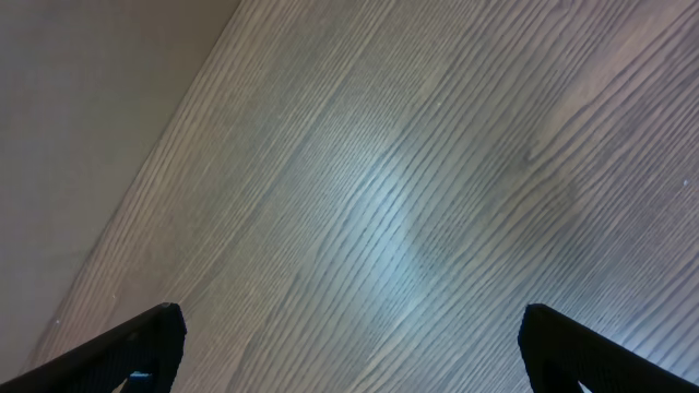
**Question:** closest to cam between pixel (679, 23) and pixel (205, 43)?
**Answer:** Pixel (679, 23) is nearer the lens.

**Question:** How far does pixel (85, 23) sit from pixel (205, 43)?
**Answer:** It comes to 0.139 m.

**Question:** Tell me which of pixel (181, 292) and pixel (608, 25) is more distant from the lens.
**Answer:** Pixel (181, 292), I'd say.

**Question:** Pixel (531, 292): less than 0.21 m from camera?
**Answer:** no

**Question:** How far away does pixel (615, 42) sit from the point where this was shot?
**Answer:** About 0.327 m from the camera.

**Question:** Estimate depth: pixel (85, 23).
**Answer:** I'd say 0.305 m.

